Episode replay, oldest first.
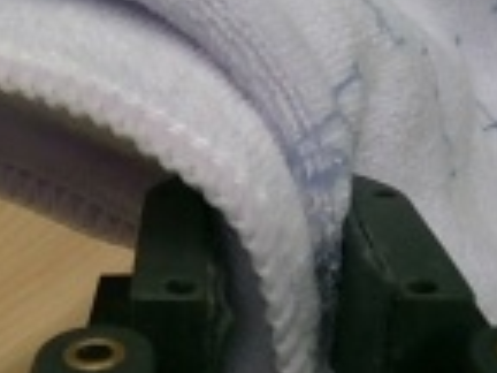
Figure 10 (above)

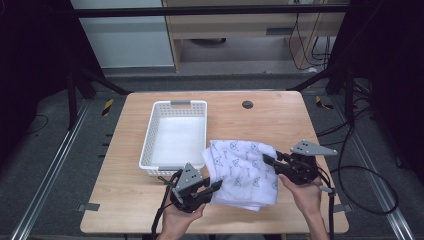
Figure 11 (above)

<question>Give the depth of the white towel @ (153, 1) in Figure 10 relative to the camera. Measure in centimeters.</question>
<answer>Roughly 8.5 cm</answer>
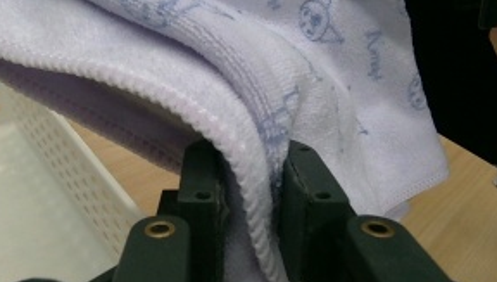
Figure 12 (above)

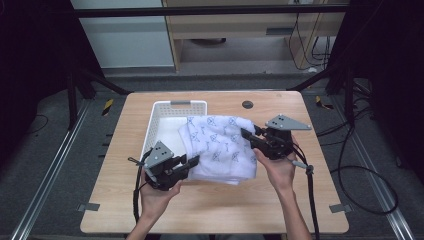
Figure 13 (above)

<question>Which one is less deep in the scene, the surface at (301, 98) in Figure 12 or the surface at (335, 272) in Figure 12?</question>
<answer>The surface at (335, 272) in Figure 12</answer>
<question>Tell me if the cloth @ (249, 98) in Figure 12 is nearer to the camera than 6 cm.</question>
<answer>No</answer>
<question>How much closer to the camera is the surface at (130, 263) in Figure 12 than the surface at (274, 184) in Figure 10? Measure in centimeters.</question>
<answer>2.6 cm</answer>
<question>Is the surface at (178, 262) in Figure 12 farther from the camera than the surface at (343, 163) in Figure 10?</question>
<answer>No</answer>
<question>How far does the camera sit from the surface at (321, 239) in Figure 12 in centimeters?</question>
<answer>Roughly 7.8 cm</answer>
